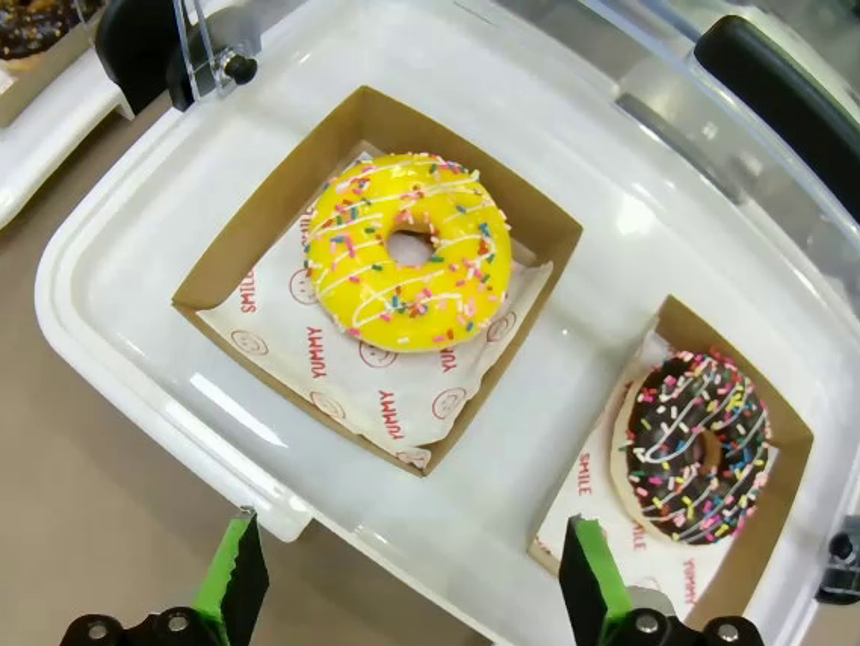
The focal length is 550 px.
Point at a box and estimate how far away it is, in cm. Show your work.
Pixel: (369, 117)
Endpoints: (260, 184), (508, 363)
Apparent size = √((508 - 260)² + (363 - 184)²) = 306 px
Physical size ≈ 13.5 cm
Depth = focal length · physical size / apparent size = 550 · 13.5 / 306 = 24.3 cm
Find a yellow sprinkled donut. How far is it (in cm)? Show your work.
Pixel: (430, 306)
Endpoints: (306, 253), (510, 253)
Apparent size = 510 - 306 = 204 px
Physical size ≈ 9.0 cm
Depth = focal length · physical size / apparent size = 550 · 9.0 / 204 = 24.3 cm
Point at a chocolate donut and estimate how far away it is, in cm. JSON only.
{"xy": [691, 450], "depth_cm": 22.3}
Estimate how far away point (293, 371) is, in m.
0.248
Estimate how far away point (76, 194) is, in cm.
25.6
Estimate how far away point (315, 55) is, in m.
0.279
